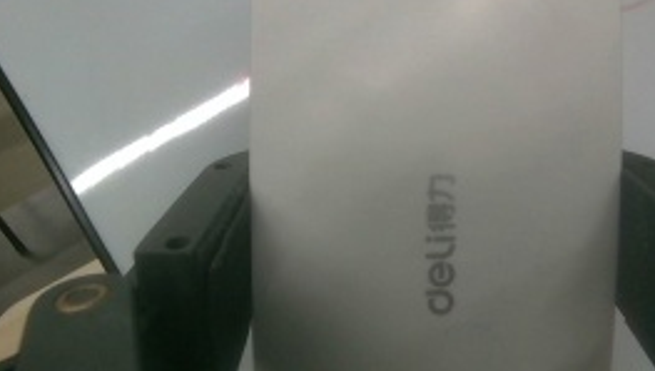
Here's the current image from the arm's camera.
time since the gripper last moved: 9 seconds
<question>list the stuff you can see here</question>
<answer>a pale grey object with a printed logo, dark gripper jaws, and a shiny light surface with a dark edge.</answer>
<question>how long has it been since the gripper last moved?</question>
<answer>9 seconds</answer>
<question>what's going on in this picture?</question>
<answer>a dark gripper is holding a pale grey object with deli 得力 printed on it, in front of a shiny whitish surface with a bright streak of light across it.</answer>
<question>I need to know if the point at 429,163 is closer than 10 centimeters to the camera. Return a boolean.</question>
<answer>true</answer>
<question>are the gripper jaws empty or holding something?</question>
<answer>they're holding a pale grey object between them.</answer>
